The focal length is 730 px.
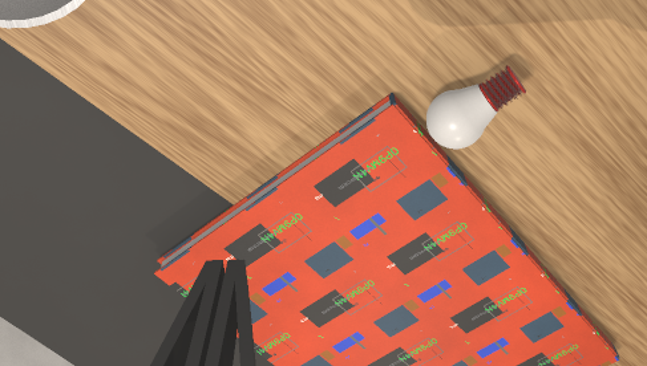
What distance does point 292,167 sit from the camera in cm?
32.1

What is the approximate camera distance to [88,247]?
348 mm

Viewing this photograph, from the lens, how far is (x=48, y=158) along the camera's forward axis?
31.9 centimetres

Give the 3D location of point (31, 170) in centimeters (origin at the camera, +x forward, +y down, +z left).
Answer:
(32.2, -0.6, 12.8)

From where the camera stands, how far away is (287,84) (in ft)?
0.980

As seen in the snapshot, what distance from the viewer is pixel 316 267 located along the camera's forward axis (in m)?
0.343

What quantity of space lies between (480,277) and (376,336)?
62 mm

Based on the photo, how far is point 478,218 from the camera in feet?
1.081

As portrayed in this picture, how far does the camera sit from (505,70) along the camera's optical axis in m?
0.298

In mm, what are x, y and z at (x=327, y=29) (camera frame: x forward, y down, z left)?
(285, -61, -2)

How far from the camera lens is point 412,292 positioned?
0.355 metres

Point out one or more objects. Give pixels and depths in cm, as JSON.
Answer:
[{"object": "bulb", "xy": [470, 109], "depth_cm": 28.5}, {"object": "book", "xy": [396, 289], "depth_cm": 35.3}]
